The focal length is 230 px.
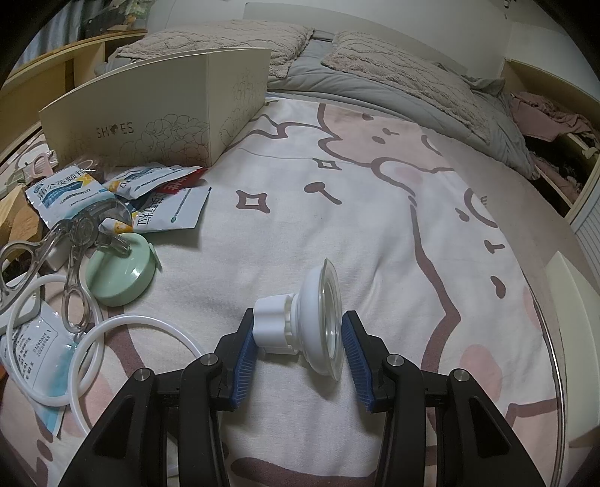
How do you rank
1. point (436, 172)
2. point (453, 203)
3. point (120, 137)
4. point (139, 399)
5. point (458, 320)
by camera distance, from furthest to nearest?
point (436, 172) > point (453, 203) > point (120, 137) > point (458, 320) > point (139, 399)

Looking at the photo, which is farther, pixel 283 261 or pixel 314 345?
pixel 283 261

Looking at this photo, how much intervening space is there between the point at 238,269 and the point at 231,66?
8.08 inches

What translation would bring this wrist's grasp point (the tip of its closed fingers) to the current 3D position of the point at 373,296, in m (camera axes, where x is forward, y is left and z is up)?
(0.003, -0.041, 0.014)

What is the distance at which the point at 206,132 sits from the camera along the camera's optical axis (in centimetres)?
17.7

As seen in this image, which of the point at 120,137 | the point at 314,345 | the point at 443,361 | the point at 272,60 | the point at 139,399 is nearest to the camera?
the point at 139,399

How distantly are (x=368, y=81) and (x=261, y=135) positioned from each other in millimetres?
585

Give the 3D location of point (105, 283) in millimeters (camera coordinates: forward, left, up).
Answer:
(94, 110, -14)

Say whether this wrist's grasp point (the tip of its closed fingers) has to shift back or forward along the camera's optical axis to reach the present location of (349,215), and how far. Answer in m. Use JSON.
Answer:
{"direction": "forward", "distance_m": 0.050}

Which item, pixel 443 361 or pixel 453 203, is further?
pixel 453 203

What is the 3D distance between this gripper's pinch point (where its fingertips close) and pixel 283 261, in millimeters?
38

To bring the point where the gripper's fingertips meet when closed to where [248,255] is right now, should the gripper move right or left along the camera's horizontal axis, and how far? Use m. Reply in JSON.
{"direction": "left", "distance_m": 0.034}

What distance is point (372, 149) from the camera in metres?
0.30

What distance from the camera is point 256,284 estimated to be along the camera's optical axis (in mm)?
127

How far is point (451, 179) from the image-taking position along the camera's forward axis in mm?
275

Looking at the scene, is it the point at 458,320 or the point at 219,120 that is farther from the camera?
the point at 219,120

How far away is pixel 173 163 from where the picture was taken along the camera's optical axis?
0.652 feet

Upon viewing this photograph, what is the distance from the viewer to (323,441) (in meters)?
0.07

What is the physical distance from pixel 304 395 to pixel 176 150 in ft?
0.76

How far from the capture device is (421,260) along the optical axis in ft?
0.52

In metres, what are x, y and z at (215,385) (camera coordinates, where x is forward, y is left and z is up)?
(0.065, 0.029, -0.043)

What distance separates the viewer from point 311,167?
225mm

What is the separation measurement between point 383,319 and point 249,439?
94mm

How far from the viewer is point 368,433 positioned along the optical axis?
0.08 meters

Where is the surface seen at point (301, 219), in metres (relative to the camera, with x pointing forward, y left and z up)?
(0.168, 0.001, 0.028)

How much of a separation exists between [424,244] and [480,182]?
0.36 meters

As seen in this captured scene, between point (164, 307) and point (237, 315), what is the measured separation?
0.04 meters
